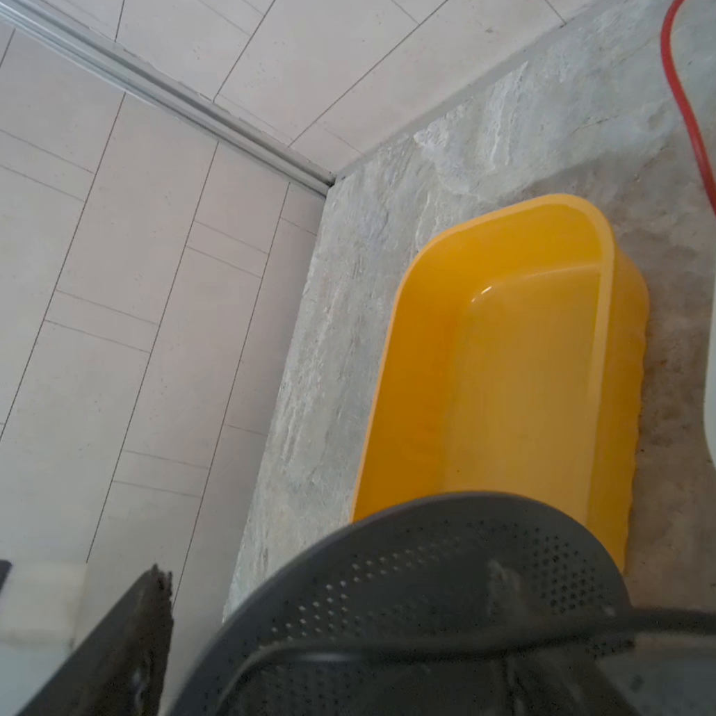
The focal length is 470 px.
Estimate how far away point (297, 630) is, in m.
0.141
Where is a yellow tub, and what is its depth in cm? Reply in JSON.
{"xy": [510, 378], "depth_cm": 32.4}
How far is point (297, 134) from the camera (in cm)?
67.6
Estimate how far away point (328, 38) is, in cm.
50.1
